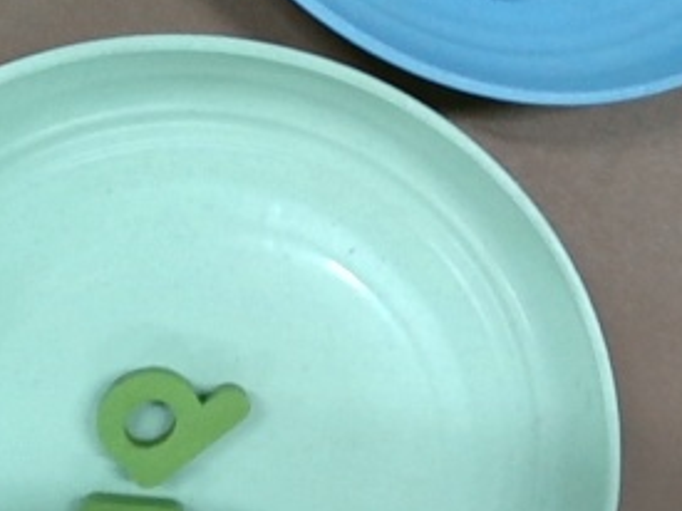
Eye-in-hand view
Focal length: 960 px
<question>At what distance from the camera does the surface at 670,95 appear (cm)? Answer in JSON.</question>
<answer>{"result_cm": 25.5}</answer>
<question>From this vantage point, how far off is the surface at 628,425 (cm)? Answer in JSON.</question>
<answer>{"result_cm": 25.8}</answer>
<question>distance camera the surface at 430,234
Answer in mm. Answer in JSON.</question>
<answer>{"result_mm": 237}</answer>
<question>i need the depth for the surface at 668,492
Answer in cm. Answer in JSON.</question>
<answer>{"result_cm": 26.1}</answer>
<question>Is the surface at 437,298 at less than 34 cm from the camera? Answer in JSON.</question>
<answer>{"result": true}</answer>
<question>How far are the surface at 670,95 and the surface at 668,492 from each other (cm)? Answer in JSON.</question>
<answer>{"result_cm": 11.0}</answer>
